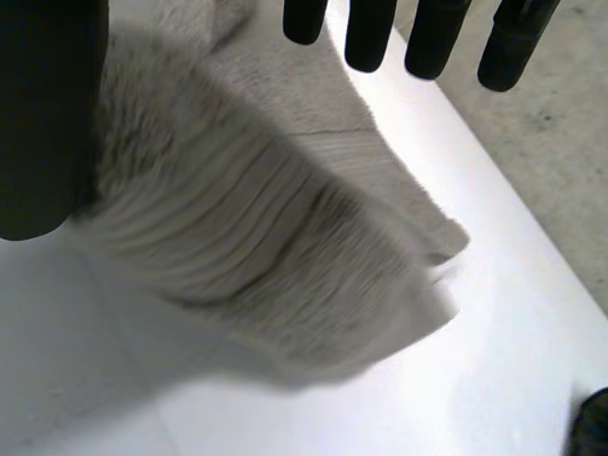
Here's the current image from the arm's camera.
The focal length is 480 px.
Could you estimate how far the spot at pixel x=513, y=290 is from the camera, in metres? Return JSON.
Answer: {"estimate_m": 0.382}
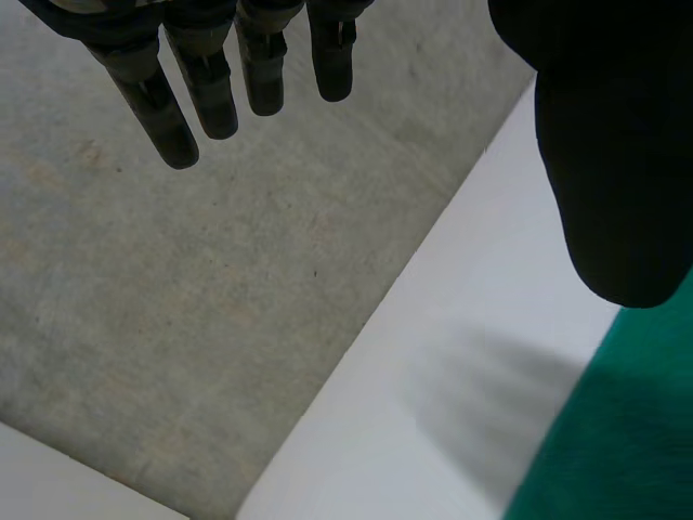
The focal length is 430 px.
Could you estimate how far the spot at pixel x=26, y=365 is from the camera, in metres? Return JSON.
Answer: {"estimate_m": 0.508}
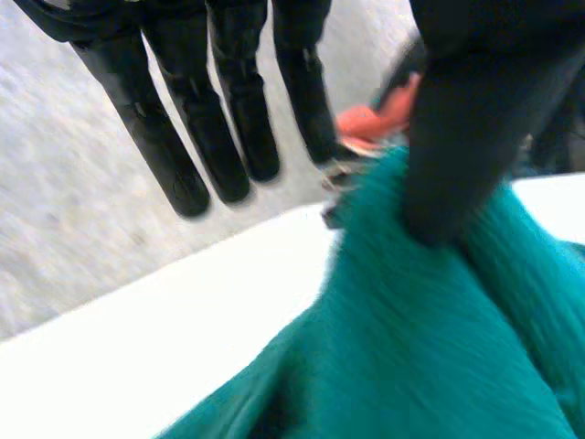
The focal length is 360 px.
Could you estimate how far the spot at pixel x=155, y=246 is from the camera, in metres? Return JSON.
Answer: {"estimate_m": 0.670}
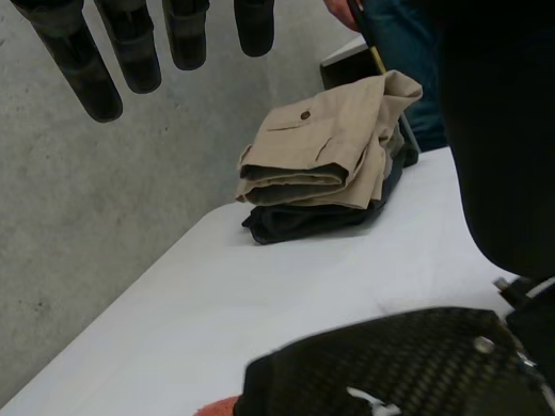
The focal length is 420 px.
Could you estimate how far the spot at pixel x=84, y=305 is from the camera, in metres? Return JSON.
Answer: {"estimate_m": 0.678}
